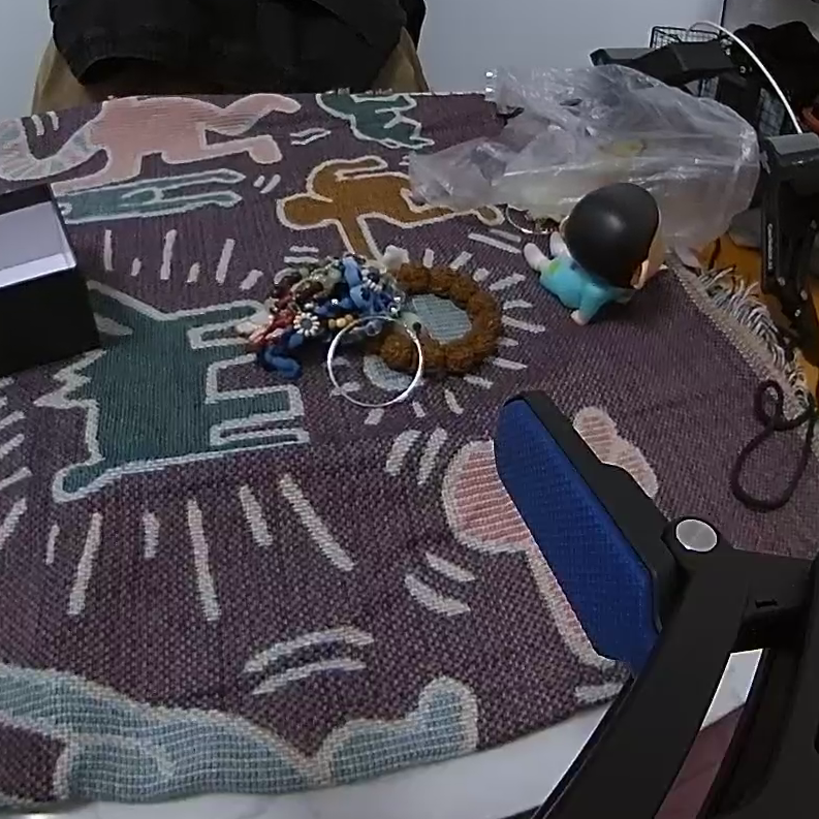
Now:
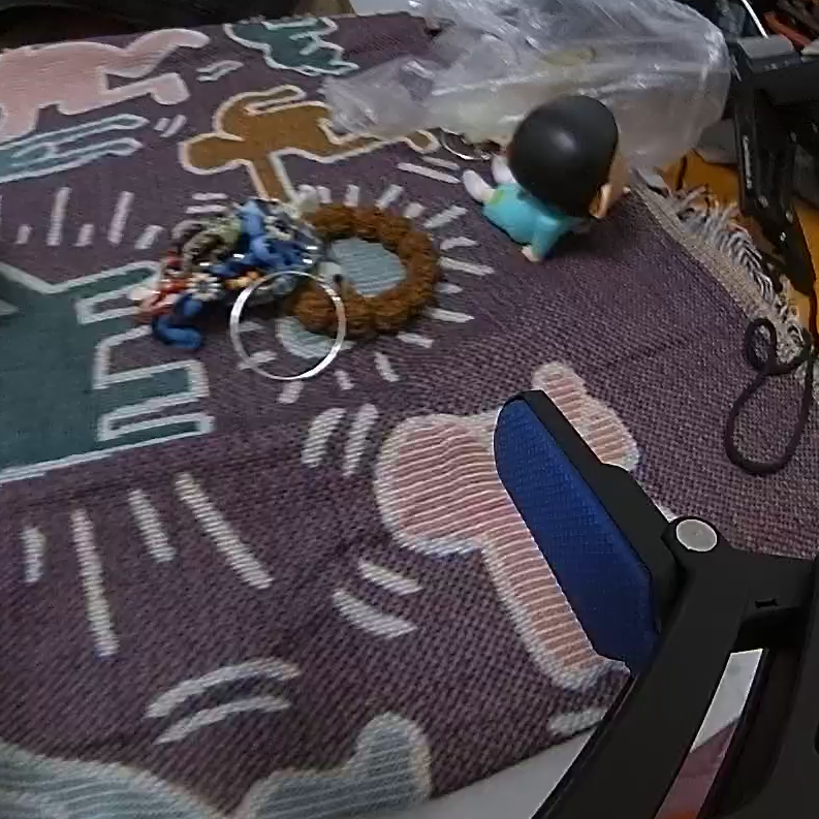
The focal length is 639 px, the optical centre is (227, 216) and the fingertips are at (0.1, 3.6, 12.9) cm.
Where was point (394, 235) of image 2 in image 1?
[464, 294]
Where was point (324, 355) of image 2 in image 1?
[403, 388]
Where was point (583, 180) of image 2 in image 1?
[626, 256]
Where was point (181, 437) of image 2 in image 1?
[284, 444]
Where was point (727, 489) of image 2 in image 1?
[731, 520]
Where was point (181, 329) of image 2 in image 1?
[283, 359]
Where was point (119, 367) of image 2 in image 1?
[226, 386]
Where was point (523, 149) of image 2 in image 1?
[577, 227]
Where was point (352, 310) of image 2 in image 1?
[429, 352]
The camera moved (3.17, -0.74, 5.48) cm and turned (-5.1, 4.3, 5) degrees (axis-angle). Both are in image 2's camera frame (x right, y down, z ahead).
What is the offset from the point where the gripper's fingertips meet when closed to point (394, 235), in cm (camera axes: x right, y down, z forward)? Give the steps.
Same point in image 1: (464, 294)
Lens distortion: too large to triangulate
Depth by eye: about 33.1 cm
Right of the camera: about 8.8 cm
Down from the camera: about 1.0 cm
Offset = (right, down, depth) - fingertips = (8.8, 1.0, 33.1) - (0.1, 3.6, 12.9) = (8.7, -2.6, 20.2) cm
Would closing now pinch that exact spot? no
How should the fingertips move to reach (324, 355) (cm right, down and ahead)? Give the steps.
Same point in image 1: (403, 388)
Lens distortion: too large to triangulate
Depth by eye: about 28.5 cm
Right of the camera = (x - centre x) * depth / focal length = (324 - 227) * 28.5 / 639 = 4.3 cm
Down from the camera = (y - centre y) * depth / focal length = (355 - 216) * 28.5 / 639 = 6.2 cm
Offset = (right, down, depth) - fingertips = (4.3, 6.2, 28.5) - (0.1, 3.6, 12.9) = (4.2, 2.6, 15.6) cm
Would closing now pinch that exact spot? no
